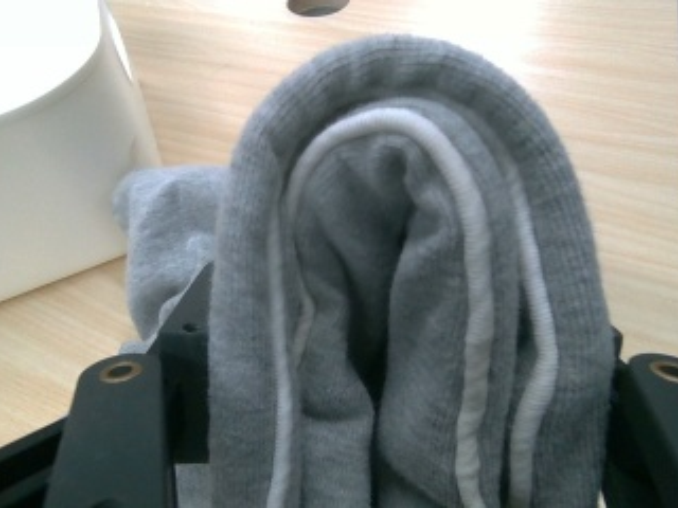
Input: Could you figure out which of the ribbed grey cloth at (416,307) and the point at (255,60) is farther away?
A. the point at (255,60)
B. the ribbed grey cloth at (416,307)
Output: A
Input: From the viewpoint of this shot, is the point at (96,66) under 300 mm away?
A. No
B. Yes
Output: B
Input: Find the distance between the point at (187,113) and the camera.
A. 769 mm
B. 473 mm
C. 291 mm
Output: C
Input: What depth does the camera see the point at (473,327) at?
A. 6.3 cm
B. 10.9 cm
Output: A
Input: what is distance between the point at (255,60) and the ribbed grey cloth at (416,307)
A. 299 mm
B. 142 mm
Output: A
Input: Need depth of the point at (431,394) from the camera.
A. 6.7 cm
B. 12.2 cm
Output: A
